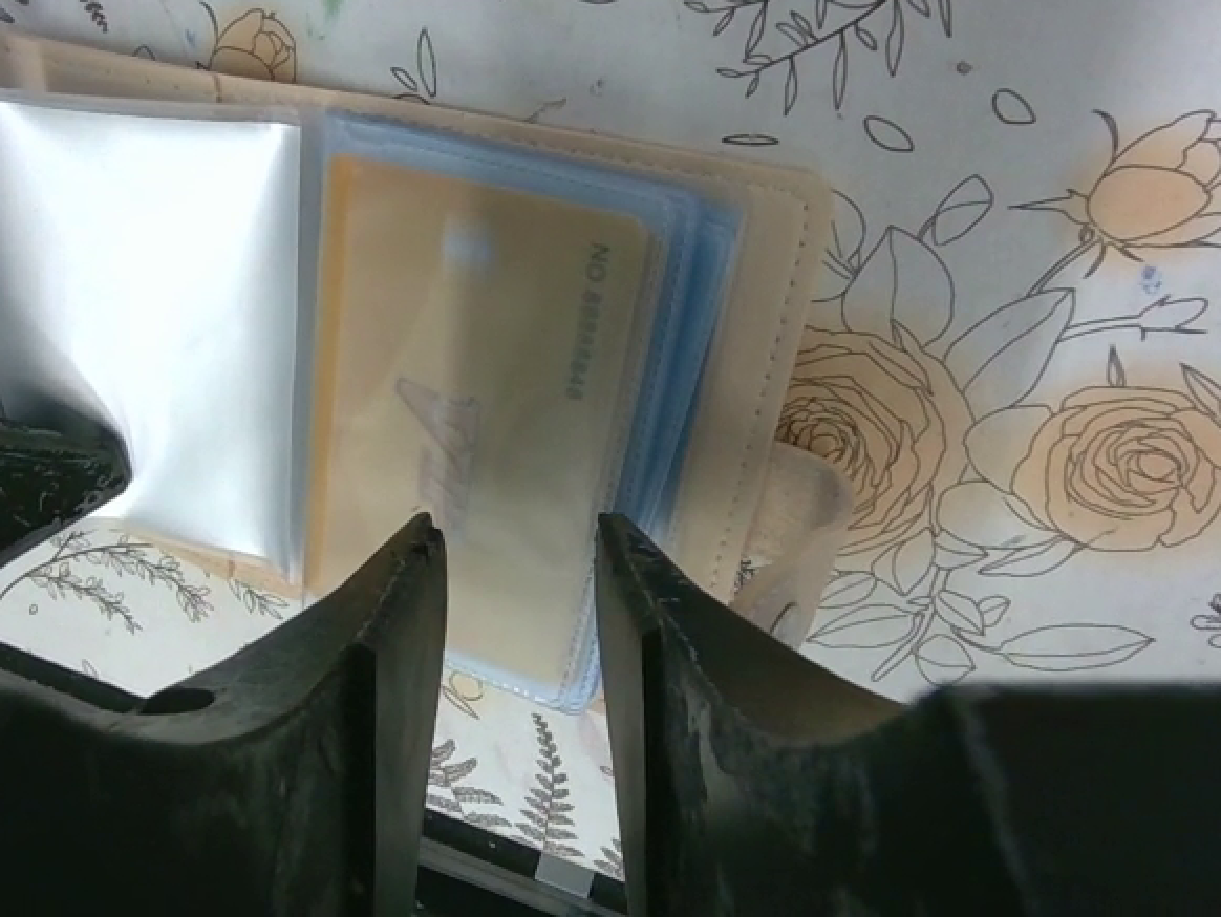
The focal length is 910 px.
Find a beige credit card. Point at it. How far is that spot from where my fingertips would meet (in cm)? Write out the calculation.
Where the fingertips would meet: at (519, 535), depth ≈ 14.9 cm
Beige credit card: at (481, 278), depth ≈ 14.6 cm
Ahead = object depth - fingertip depth = 14.6 - 14.9 = -0.3 cm
Right of the fingertips ≈ -0.6 cm
Down from the fingertips ≈ -4.2 cm
Total distance = √(ahead² + right² + down²) = √((-0.3)² + (-0.6)² + (-4.2)²) = 4.3 cm
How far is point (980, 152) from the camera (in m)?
0.122
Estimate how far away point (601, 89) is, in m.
0.137
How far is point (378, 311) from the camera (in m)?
0.155
